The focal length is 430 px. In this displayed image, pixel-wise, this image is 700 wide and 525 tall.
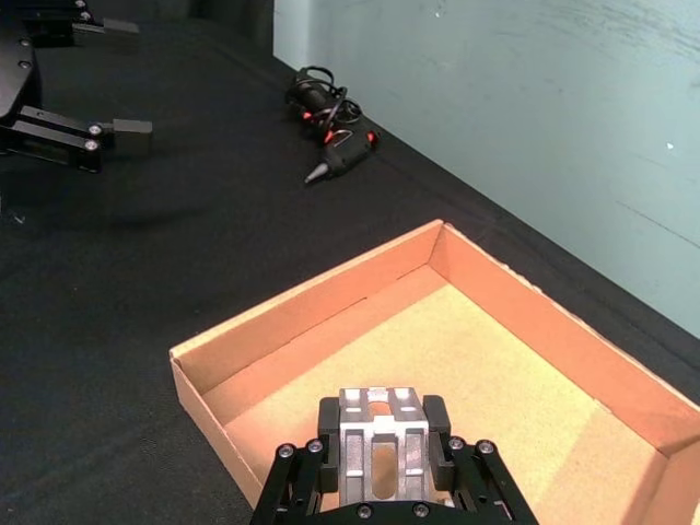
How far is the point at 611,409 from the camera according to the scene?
25.9 centimetres

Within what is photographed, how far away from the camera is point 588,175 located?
0.602m

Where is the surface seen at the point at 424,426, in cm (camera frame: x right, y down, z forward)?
(2.6, 5.5, 14.5)

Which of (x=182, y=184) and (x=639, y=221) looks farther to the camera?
(x=639, y=221)

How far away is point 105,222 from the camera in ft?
0.974

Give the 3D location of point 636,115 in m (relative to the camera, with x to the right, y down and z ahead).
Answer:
(0.360, -0.186, 0.535)

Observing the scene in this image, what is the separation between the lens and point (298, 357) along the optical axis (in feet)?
0.811

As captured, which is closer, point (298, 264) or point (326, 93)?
point (298, 264)

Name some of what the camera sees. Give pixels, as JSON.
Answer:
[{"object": "angle iron", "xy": [373, 458]}]

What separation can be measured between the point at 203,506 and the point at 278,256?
16.5 centimetres

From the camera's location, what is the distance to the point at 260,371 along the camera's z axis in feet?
0.773

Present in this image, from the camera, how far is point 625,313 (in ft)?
1.090

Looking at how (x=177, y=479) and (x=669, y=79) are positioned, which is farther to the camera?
(x=669, y=79)

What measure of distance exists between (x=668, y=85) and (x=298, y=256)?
0.497 meters

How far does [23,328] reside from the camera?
228 millimetres

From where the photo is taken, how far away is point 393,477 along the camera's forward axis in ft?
0.682

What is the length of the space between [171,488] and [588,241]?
63.6 centimetres

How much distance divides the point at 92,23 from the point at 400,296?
247 millimetres
